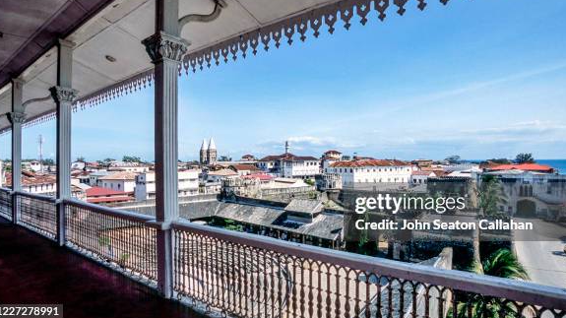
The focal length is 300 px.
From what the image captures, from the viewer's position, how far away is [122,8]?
3546 mm

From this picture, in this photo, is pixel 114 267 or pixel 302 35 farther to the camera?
pixel 114 267

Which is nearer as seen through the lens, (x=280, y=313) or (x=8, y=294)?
(x=280, y=313)

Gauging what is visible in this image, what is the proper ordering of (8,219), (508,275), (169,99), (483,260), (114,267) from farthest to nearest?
(483,260) → (508,275) → (8,219) → (114,267) → (169,99)

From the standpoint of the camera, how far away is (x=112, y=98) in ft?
20.8

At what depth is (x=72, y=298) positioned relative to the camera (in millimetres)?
2990

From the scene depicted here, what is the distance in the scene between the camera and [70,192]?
492 cm

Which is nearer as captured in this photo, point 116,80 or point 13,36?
point 13,36

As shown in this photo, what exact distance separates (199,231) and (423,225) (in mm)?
22293

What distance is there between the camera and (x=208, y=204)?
103 feet

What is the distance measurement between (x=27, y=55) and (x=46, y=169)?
236ft

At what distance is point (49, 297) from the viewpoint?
301 centimetres

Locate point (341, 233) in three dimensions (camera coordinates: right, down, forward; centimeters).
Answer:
(452, 580, 2313)

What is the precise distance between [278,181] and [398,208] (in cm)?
2794

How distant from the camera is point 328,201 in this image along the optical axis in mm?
30300

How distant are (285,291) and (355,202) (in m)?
28.5

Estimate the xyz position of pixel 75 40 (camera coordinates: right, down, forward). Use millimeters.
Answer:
(-3145, -1791, 4578)

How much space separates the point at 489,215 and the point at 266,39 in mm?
31386

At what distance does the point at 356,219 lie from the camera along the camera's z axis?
2417 centimetres

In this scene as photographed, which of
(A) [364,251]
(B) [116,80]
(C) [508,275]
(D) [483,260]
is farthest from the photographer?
(A) [364,251]

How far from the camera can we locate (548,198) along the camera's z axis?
1454 inches

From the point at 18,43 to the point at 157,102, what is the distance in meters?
3.64

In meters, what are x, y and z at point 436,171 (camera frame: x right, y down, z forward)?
(28.40, 2.36, 54.57)
